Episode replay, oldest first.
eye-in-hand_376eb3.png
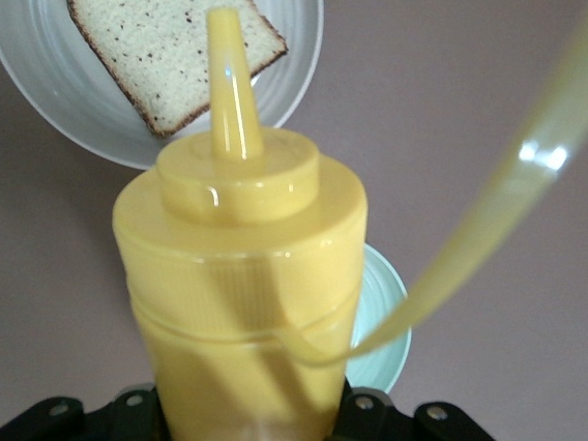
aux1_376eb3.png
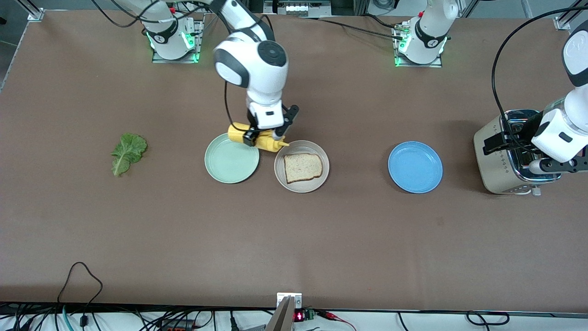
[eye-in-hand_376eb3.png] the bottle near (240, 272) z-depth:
3 in
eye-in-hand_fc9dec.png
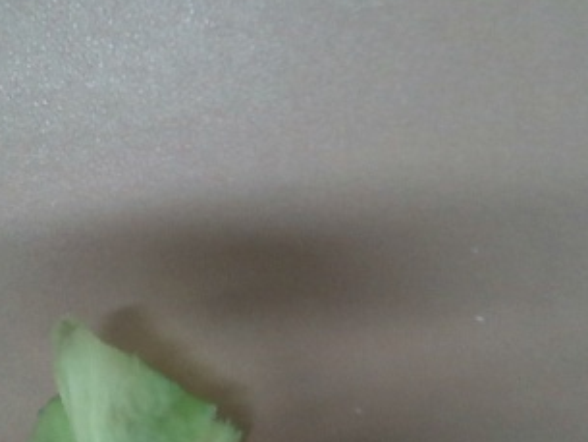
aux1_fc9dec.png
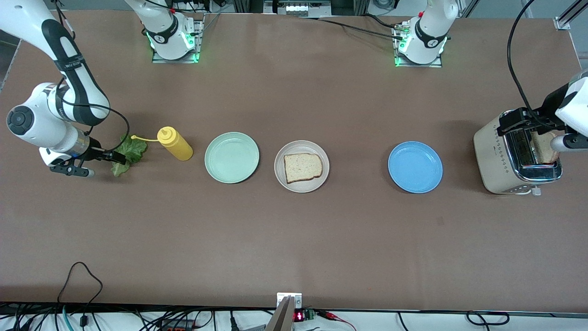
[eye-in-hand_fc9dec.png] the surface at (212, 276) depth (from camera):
7 in
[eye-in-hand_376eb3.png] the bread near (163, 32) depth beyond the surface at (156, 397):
5 in
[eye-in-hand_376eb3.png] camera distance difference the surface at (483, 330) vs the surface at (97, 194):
5 in
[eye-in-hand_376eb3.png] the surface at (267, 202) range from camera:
3 in
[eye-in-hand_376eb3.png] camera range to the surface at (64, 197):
11 in
